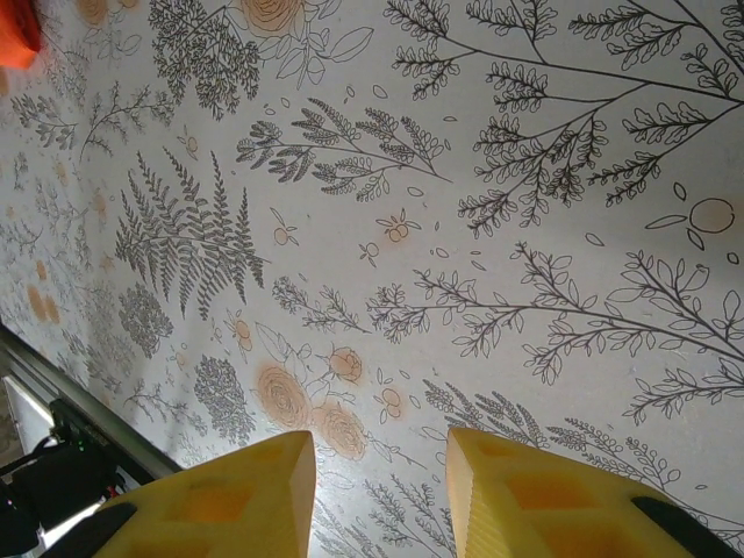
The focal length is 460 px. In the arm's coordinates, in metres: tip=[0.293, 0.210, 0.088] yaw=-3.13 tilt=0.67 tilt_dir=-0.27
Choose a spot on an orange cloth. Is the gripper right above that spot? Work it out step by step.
Orange cloth: pixel (21, 35)
Spot straight below the gripper: (515, 334)
Gap right in the picture ~ -0.321 m
Gap up in the picture ~ 0.137 m
Picture right, in the arm's axes = (cos(yaw), sin(yaw)) = (cos(-3.13), sin(-3.13)) = (-1.000, -0.012)
Picture up, in the arm's axes = (-sin(yaw), cos(yaw)) = (0.012, -1.000)
Move = gap right * picture right + gap up * picture up = -0.321 * (-1.000, -0.012) + 0.137 * (0.012, -1.000) = (0.323, -0.133) m
Goal = tip + move = (0.293, 0.210) + (0.323, -0.133) = (0.616, 0.077) m
Distance to move = sqrt(0.323**2 + (-0.133)**2) = 0.349 m
Lined up (within 0.02 m)? 0.349 >= 0.02, so no
